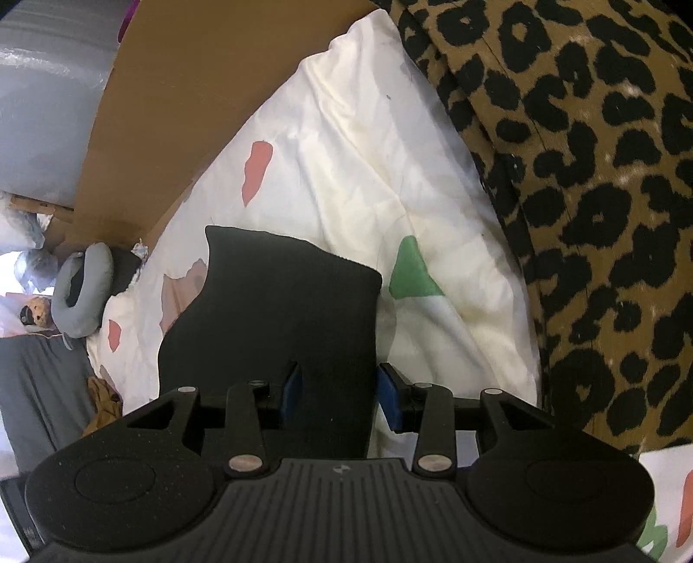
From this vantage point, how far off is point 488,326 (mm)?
148 millimetres.
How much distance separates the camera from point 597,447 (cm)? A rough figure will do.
5 centimetres.
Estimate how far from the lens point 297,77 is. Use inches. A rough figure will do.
11 inches.
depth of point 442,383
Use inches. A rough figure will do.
6 inches.
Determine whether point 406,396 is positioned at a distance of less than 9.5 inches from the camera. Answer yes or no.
Yes.
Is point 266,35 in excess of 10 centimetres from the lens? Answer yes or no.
Yes.
